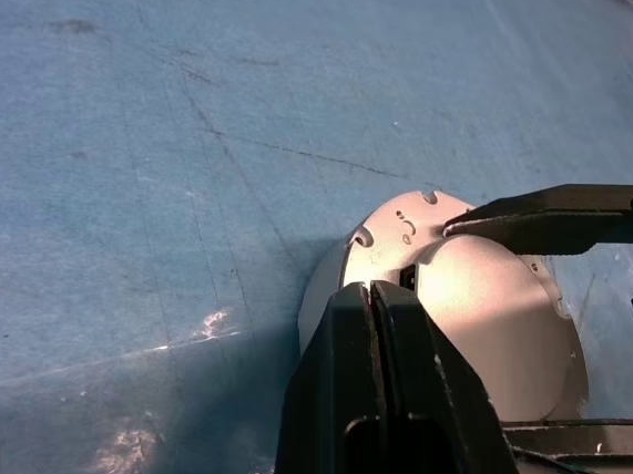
The depth at point (329,174) is 19 cm.
From the camera's viewpoint, the farther of point (551,73) and point (14,439) is point (551,73).
The vector from point (192,308) to point (329,174) has a length of 9 cm.
